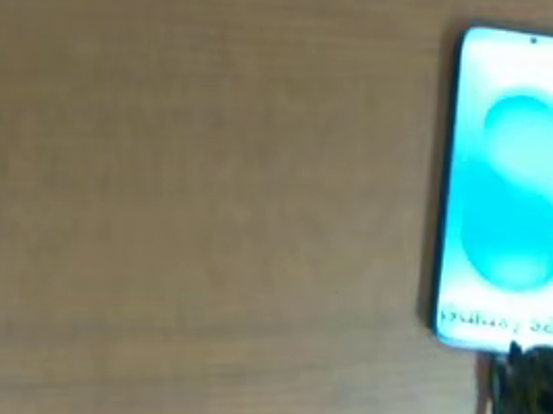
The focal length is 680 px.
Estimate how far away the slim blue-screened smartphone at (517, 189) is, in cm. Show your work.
Actual size: about 16.1 cm
Edges: (505, 350), (530, 34)
Size in pixels = sqrt((530 - 505)^2 + (350 - 34)^2) = 317 px
Distance from the camera = focal length * actual size / size in pixels = 680 * 16.1 / 317 = 34.5 cm
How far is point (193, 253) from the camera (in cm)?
33.4
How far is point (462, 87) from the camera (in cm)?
34.3
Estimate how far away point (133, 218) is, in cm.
33.5
